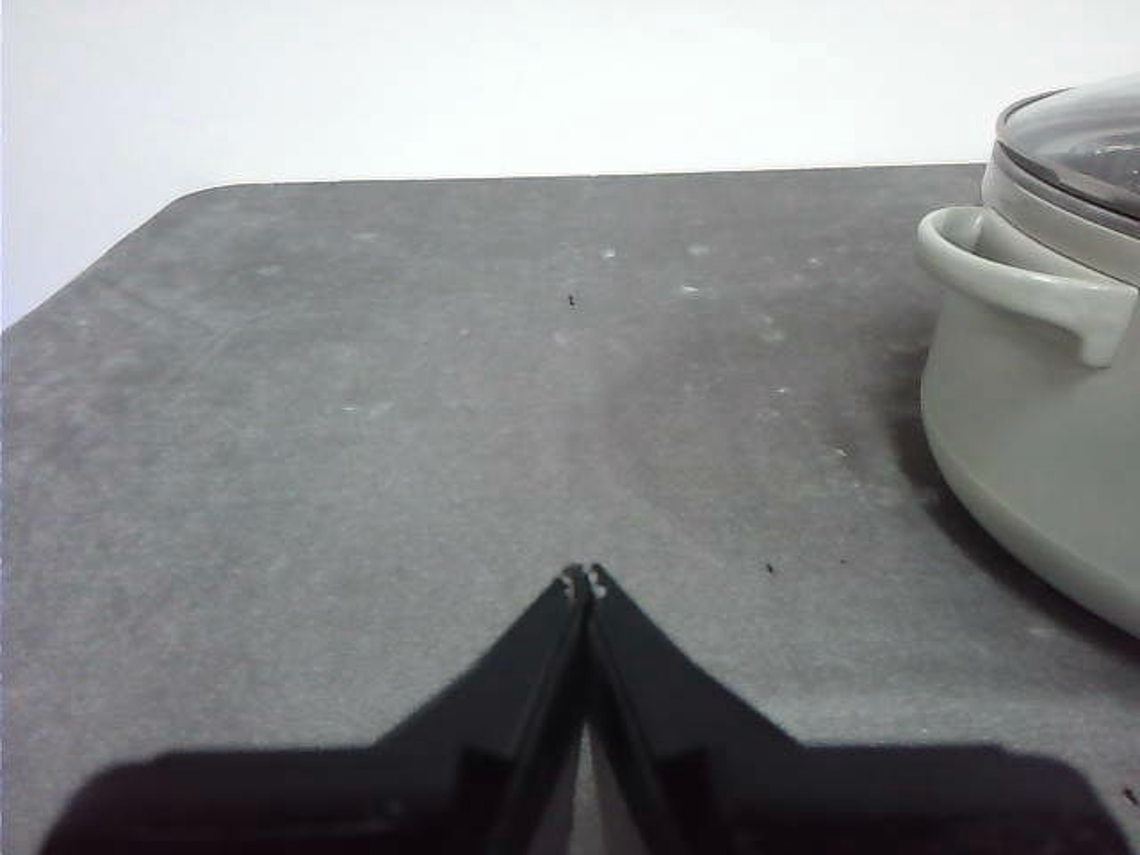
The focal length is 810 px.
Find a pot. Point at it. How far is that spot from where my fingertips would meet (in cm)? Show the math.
Where the fingertips would meet: pixel (582, 591), depth ≈ 13.3 cm
Pot: pixel (1030, 378), depth ≈ 25.3 cm
Forward = object depth - fingertip depth = 25.3 - 13.3 = 12.0 cm
Right of the fingertips ≈ 13.9 cm
Down from the fingertips ≈ -4.2 cm
Total distance = sqrt(forward^2 + right^2 + down^2) = sqrt(12.0^2 + 13.9^2 + (-4.2)^2) = 18.8 cm
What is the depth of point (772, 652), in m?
0.271
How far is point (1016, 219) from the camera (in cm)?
26.0
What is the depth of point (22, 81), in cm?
67.5
